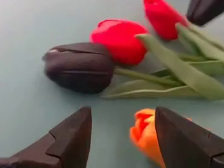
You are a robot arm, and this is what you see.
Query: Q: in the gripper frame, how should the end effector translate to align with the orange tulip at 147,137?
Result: Right: 1.2 centimetres and down: 1.1 centimetres.
